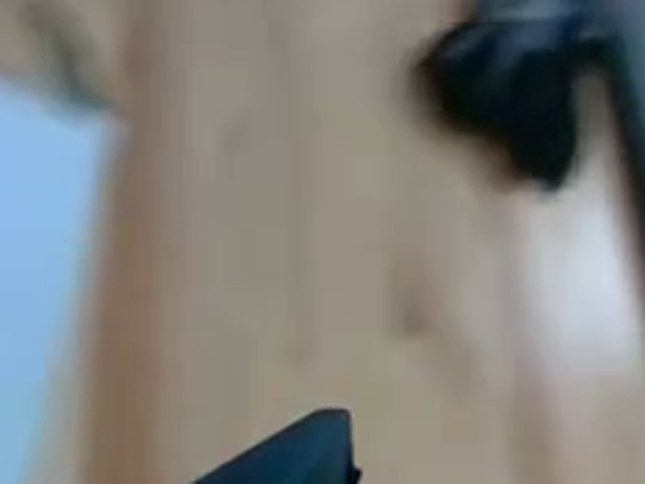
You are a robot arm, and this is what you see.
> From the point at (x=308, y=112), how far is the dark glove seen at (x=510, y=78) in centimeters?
About 12.1 centimeters.
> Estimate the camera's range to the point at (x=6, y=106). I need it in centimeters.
About 30.3 centimeters.
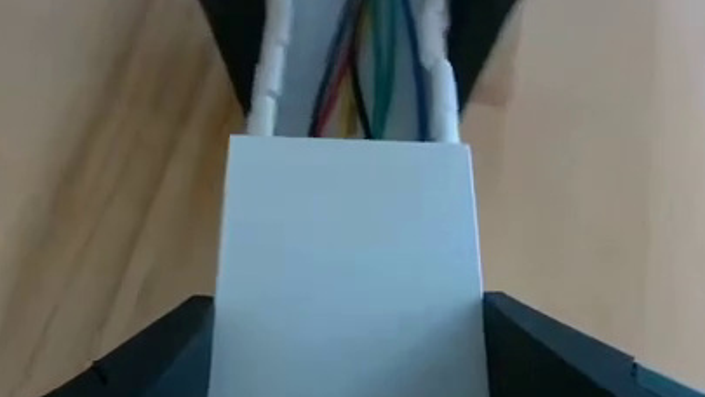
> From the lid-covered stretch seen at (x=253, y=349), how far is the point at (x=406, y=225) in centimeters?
About 3.5 centimeters.
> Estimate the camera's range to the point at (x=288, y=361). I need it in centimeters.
About 9.1 centimeters.
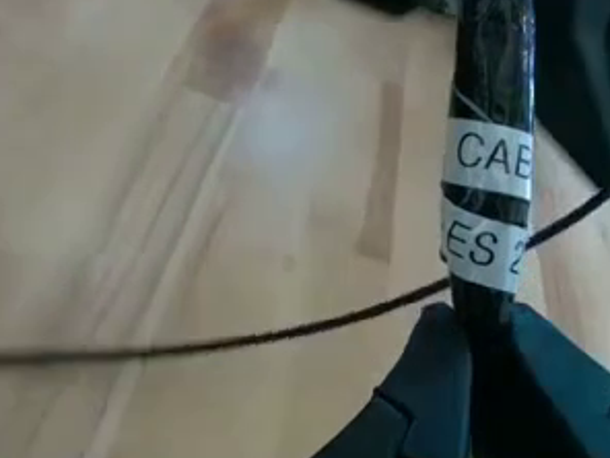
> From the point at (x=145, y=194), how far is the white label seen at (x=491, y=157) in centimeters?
About 23.5 centimeters.
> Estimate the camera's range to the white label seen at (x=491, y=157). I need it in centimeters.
About 8.8 centimeters.
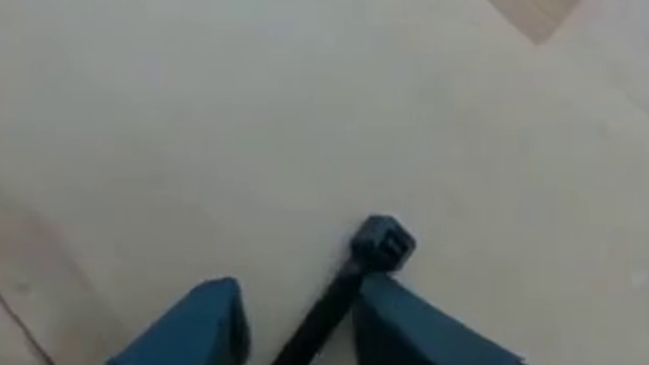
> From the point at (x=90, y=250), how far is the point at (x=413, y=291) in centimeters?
About 4.7 centimeters.
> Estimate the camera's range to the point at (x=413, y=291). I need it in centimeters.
About 10.3 centimeters.
